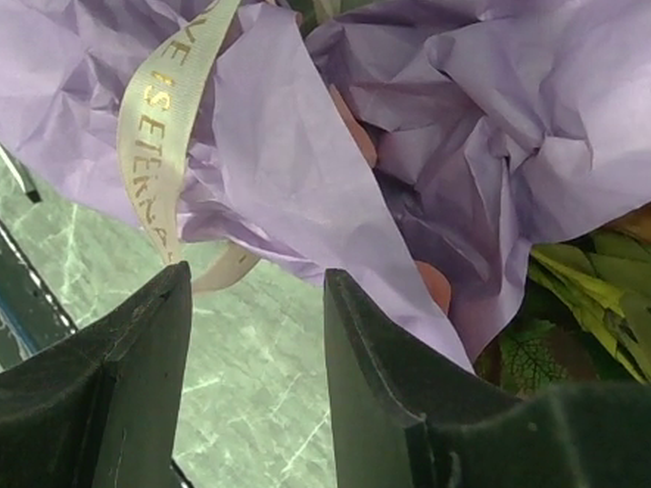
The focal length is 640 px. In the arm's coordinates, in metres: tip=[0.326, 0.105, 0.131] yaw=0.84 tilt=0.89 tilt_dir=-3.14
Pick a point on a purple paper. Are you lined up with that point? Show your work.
Purple paper: pixel (558, 84)
Where the gripper would land if it went straight down: (320, 252)
Error right in the picture ≈ 0.041 m
Error up in the picture ≈ 0.043 m
Picture right, in the arm's axes = (cos(yaw), sin(yaw)) = (cos(0.84), sin(0.84)) = (0.667, 0.745)
Picture up, in the arm's axes = (-sin(yaw), cos(yaw)) = (-0.745, 0.667)
Move = error right × picture right + error up × picture up = 0.041 × (0.667, 0.745) + 0.043 × (-0.745, 0.667) = (-0.005, 0.059) m
Target = tip + move = (0.326, 0.105) + (-0.005, 0.059) = (0.321, 0.164) m
Distance to move = √((-0.005)² + 0.059²) = 0.059 m
Lined up (within 0.02 m)? 0.059 ≥ 0.02, so no
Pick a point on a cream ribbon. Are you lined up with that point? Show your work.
Cream ribbon: pixel (173, 111)
Where the gripper would land if it went straight down: (320, 252)
Error right in the picture ≈ -0.060 m
Error up in the picture ≈ 0.032 m
Picture right, in the arm's axes = (cos(yaw), sin(yaw)) = (cos(0.84), sin(0.84)) = (0.667, 0.745)
Picture up, in the arm's axes = (-sin(yaw), cos(yaw)) = (-0.745, 0.667)
Move = error right × picture right + error up × picture up = -0.060 × (0.667, 0.745) + 0.032 × (-0.745, 0.667) = (-0.064, -0.023) m
Target = tip + move = (0.326, 0.105) + (-0.064, -0.023) = (0.262, 0.082) m
Distance to move = √((-0.064)² + (-0.023)²) = 0.068 m
Lined up (within 0.02 m)? 0.068 ≥ 0.02, so no
